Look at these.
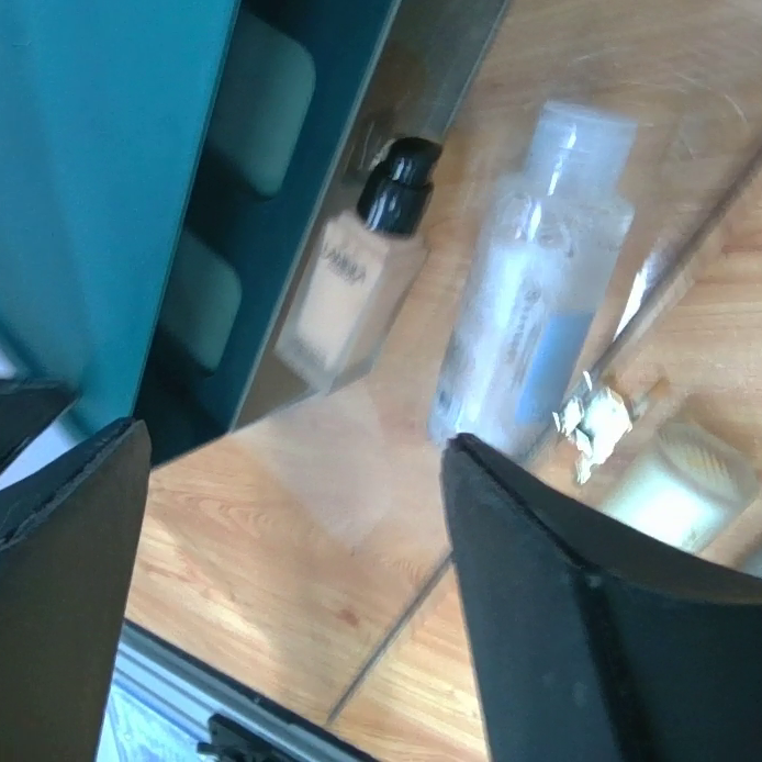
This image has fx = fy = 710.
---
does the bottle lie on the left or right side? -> right
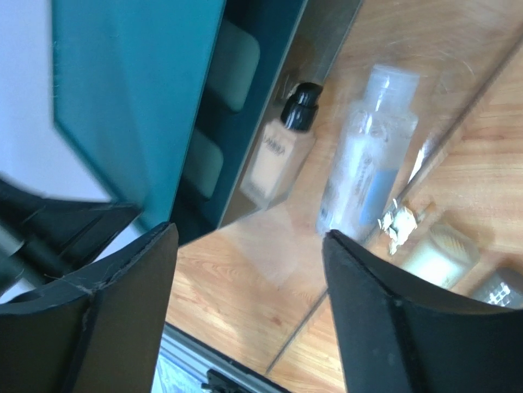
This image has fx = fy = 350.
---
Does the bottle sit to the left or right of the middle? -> right
